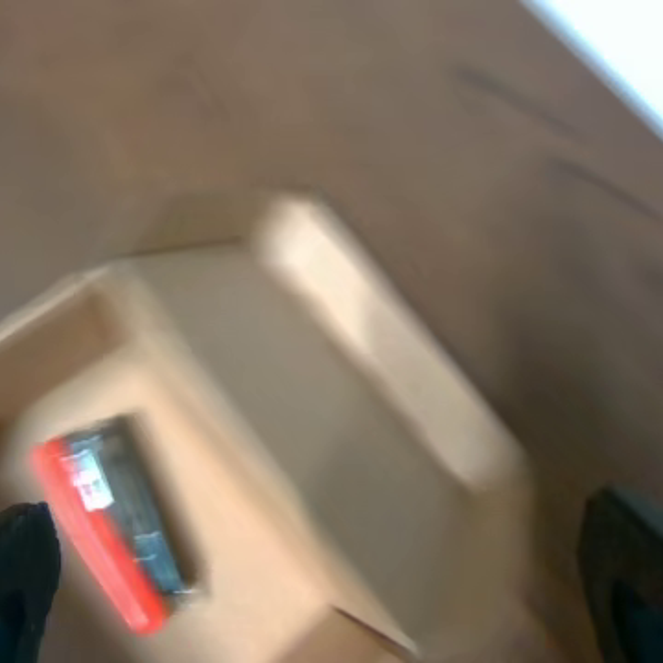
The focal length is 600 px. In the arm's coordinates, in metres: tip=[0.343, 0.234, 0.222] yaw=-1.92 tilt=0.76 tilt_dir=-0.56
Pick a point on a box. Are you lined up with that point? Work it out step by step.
Box: at (336, 461)
Spot straight below the gripper: (216, 528)
Gap right in the image ~ 0.048 m
Gap up in the image ~ 0.030 m
Image right, in the arm's axes = (cos(yaw), sin(yaw)) = (cos(-1.92), sin(-1.92)) = (-0.342, -0.940)
Image up, in the arm's axes = (-sin(yaw), cos(yaw)) = (0.940, -0.342)
Move = gap right * image right + gap up * image up = 0.048 * (-0.342, -0.940) + 0.030 * (0.940, -0.342) = (0.012, -0.055) m
Target = tip + move = (0.343, 0.234) + (0.012, -0.055) = (0.355, 0.179) m
Distance to move = sqrt(0.012**2 + (-0.055)**2) = 0.056 m
Lined up (within 0.02 m)? 0.056 >= 0.02, so no
